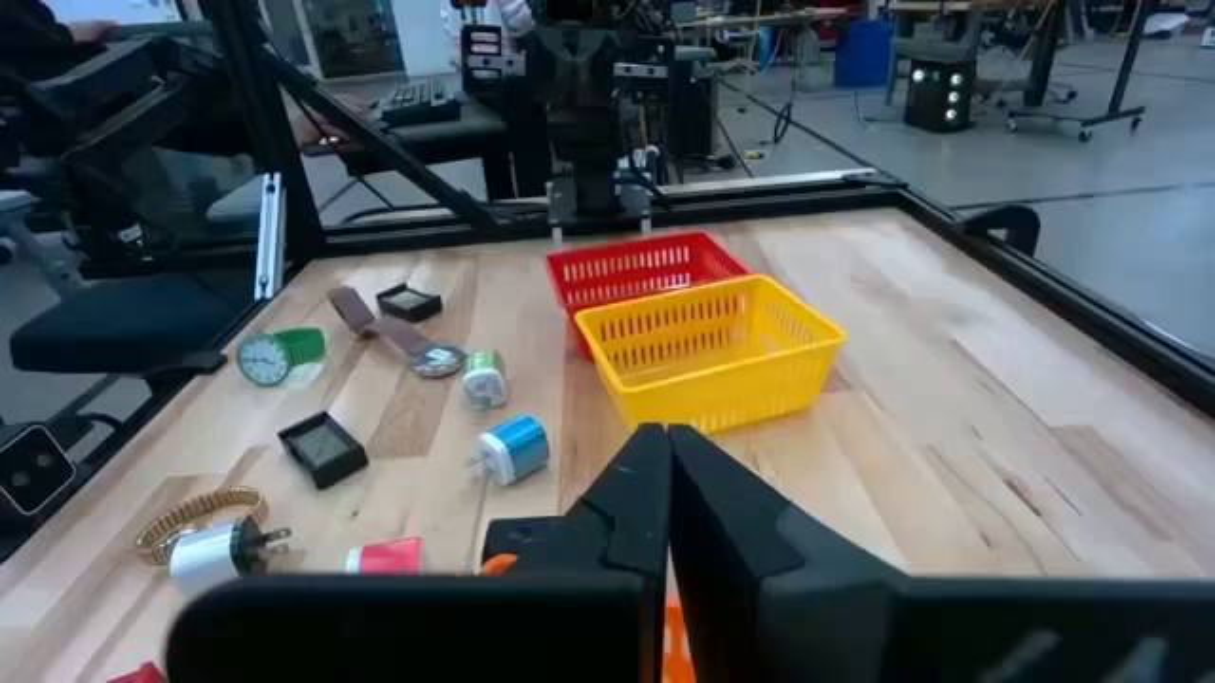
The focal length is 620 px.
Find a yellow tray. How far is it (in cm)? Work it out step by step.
Pixel: (745, 378)
Edges: (602, 380), (841, 330)
Apparent size = sqrt((841 - 602)^2 + (380 - 330)^2) = 244 px
True size ≈ 15.5 cm
Distance = focal length * true size / apparent size = 620 * 15.5 / 244 = 39.4 cm
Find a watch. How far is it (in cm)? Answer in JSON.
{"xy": [285, 350], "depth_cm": 49.7}
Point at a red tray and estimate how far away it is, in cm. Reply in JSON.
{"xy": [635, 268], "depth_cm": 56.6}
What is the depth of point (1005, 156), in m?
3.843
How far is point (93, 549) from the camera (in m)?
0.353
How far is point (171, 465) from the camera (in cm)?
41.8
